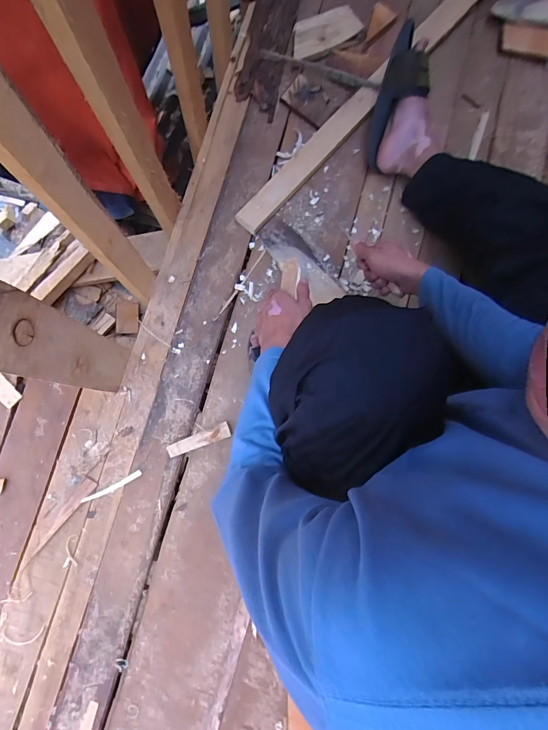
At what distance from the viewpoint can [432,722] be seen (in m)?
0.12

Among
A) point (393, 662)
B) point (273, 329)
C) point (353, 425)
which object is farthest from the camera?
point (273, 329)

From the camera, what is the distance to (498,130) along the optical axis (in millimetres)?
819

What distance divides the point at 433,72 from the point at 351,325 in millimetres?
834

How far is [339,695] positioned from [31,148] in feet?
1.53

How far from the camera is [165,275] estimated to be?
0.76 m

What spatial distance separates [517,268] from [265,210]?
457mm

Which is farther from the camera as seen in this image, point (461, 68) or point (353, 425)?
point (461, 68)

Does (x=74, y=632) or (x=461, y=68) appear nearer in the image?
(x=74, y=632)

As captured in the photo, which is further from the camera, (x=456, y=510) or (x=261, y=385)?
(x=261, y=385)

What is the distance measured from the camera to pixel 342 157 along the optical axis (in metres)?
0.79

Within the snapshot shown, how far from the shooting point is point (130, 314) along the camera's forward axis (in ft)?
3.63

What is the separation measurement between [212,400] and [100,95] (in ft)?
1.69

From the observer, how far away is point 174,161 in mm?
1310

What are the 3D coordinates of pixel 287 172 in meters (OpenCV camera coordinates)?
(0.027, -0.405, 0.774)

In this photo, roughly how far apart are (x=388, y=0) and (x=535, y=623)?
114.7 centimetres

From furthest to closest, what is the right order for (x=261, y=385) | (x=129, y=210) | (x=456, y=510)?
1. (x=129, y=210)
2. (x=261, y=385)
3. (x=456, y=510)

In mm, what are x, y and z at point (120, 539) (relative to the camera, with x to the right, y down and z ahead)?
(-293, 328, 708)

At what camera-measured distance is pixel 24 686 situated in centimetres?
67.3

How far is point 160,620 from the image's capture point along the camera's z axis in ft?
2.27

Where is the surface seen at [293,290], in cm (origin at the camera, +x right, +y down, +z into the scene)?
(2.9, -12.4, 61.4)

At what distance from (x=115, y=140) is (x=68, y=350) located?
1.008 ft

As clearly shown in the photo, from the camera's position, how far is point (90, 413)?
28.75 inches
